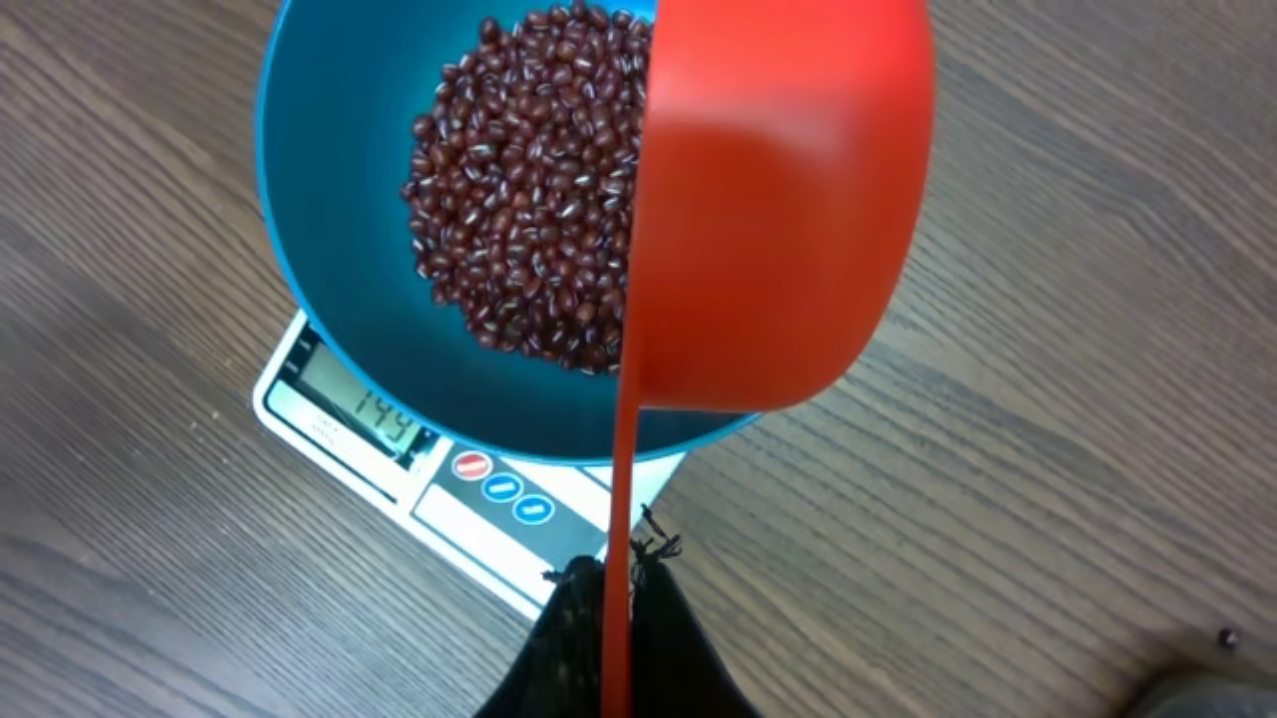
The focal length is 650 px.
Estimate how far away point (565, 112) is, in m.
0.202
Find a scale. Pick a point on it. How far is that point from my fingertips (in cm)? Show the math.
Where the fingertips would meet: pixel (631, 593), depth ≈ 9.5 cm
Scale: pixel (507, 515), depth ≈ 24.5 cm
Ahead = object depth − fingertip depth = 24.5 − 9.5 = 15.0 cm
Right of the fingertips ≈ -4.7 cm
Down from the fingertips ≈ 2.6 cm
Distance = √(ahead² + right² + down²) = √(15.0² + (-4.7)² + 2.6²) = 15.9 cm
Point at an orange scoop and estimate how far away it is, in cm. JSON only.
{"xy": [791, 82], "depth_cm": 7.8}
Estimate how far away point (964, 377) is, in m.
0.253
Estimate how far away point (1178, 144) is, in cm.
24.9
